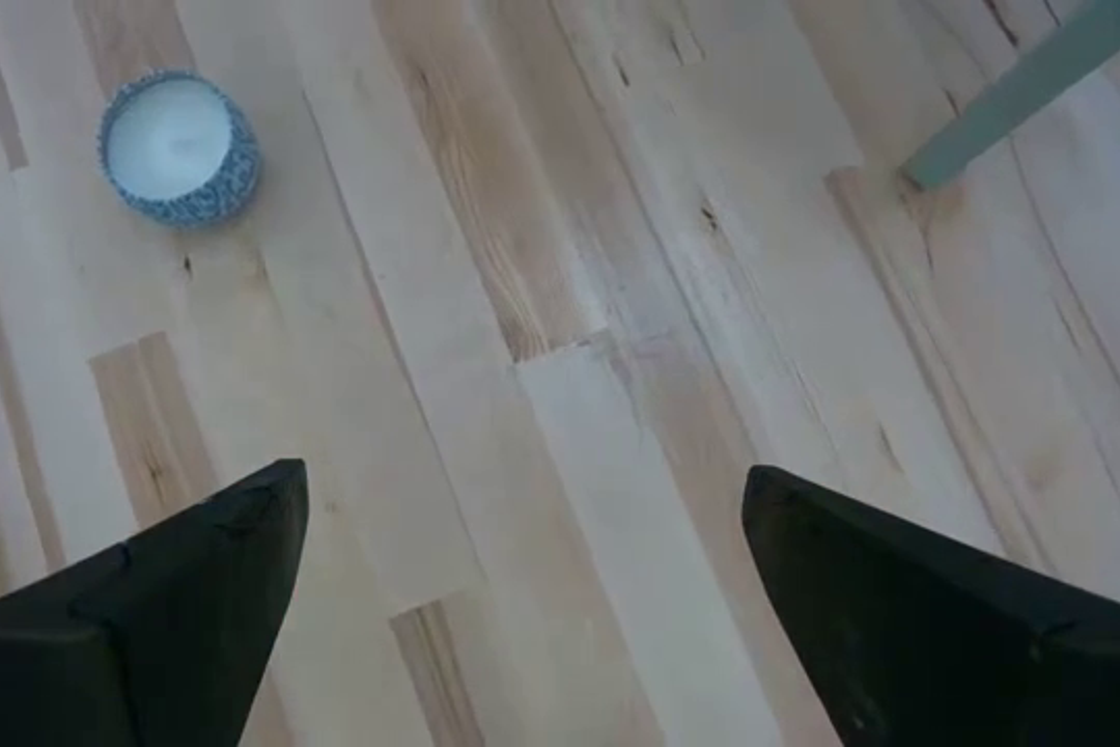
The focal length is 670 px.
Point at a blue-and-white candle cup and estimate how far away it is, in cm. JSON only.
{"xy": [181, 158], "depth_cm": 27.9}
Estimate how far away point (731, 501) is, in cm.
27.8
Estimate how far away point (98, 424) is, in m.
0.30
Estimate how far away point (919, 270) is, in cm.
28.5
